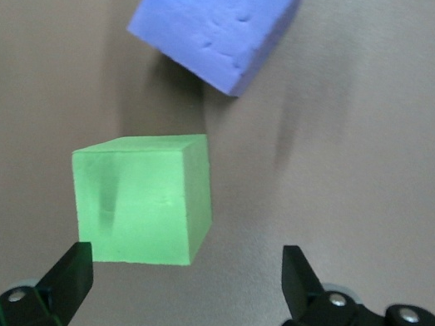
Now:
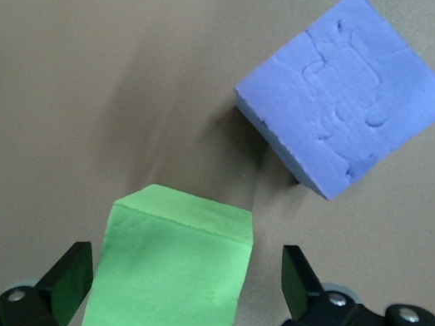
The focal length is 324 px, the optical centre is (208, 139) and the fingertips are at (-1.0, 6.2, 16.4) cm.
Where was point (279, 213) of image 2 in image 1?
[228, 128]
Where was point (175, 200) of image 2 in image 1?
[134, 141]
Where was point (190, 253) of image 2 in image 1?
[138, 171]
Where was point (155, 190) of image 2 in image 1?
[119, 140]
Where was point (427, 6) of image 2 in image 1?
out of view
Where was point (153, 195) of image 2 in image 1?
[113, 142]
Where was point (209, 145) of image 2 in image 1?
[155, 91]
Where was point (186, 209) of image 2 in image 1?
[138, 144]
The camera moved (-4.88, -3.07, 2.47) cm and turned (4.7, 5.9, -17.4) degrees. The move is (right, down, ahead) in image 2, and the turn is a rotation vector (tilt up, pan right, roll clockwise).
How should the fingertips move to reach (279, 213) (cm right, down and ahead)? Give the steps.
Match in image 1: (228, 128)
Lens distortion: small
With the camera's turn undone = (228, 128) rotated by (-4.7, -5.9, 17.4) degrees = (193, 156)
Disparity in x = 193 - 279 = -86 px
Pixels from centre = 193 - 208 = -15 px
Depth = (focal length * move right - pixels from centre * move ahead) / disparity = (324 * (-4.88) - (-15) * 2.47) / (-86) = (-1581.12 - (-37.05)) / (-86) = -1544.07 / (-86) = 18.0 cm
Right of the camera = (x - centre x) * depth / focal length = (279 - 208) * 18.0 / 324 = 3.9 cm
Down from the camera = (y - centre y) * depth / focal length = (213 - 139) * 18.0 / 324 = 4.1 cm
Offset = (right, down, depth) - fingertips = (3.9, 4.1, 18.0) - (-1.0, 6.2, 16.4) = (4.9, -2.1, 1.6) cm
Between the fingers? no
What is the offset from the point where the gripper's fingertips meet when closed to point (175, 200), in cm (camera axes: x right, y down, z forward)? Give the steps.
Match in image 1: (134, 141)
Lens distortion: small
With the camera's turn undone = (134, 141) rotated by (-4.7, -5.9, 17.4) degrees = (97, 140)
Disparity in x = 97 - 175 = -78 px
Pixels from centre = 97 - 208 = -111 px
Depth = (focal length * move right - pixels from centre * move ahead) / disparity = (324 * (-4.88) - (-111) * 2.47) / (-78) = (-1581.12 - (-274.17)) / (-78) = -1306.95 / (-78) = 16.8 cm
Right of the camera = (x - centre x) * depth / focal length = (175 - 208) * 16.8 / 324 = -1.7 cm
Down from the camera = (y - centre y) * depth / focal length = (200 - 139) * 16.8 / 324 = 3.2 cm
Offset = (right, down, depth) - fingertips = (-1.7, 3.2, 16.8) - (-1.0, 6.2, 16.4) = (-0.7, -3.0, 0.4) cm
Between the fingers? no
